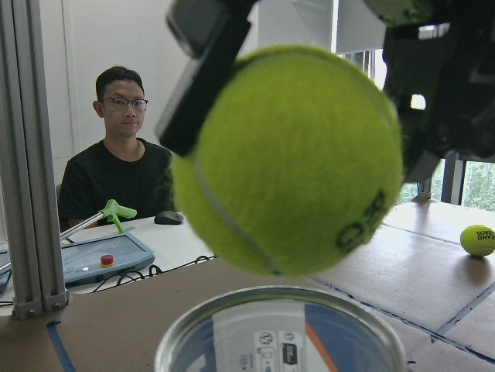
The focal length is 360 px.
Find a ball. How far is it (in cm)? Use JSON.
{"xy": [289, 180], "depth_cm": 13.6}
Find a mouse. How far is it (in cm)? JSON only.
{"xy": [167, 217], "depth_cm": 129.6}
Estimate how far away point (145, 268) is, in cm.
91.5
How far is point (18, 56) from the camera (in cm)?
44.8
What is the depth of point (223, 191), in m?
0.143
